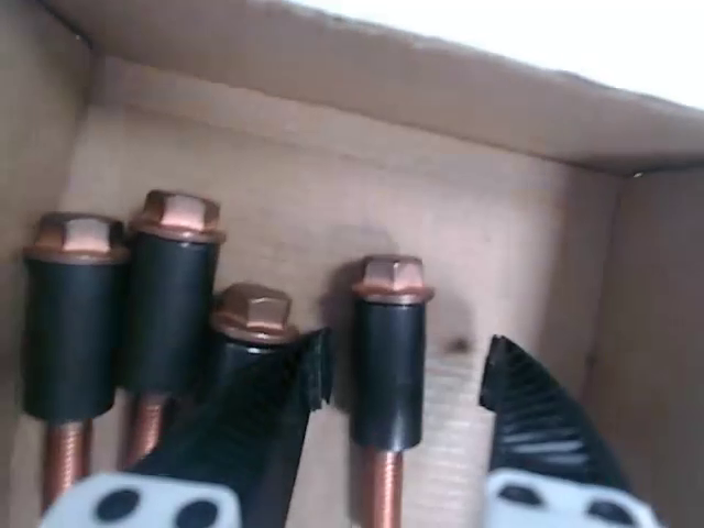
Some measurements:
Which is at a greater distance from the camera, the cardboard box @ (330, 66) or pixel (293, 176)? Pixel (293, 176).
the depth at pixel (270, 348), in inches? 4.2 inches.
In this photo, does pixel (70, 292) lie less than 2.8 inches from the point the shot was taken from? Nope.
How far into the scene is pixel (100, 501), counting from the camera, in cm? 7.3 centimeters.
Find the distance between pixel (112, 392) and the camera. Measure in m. 0.110 meters.
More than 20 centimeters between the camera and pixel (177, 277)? Nope.
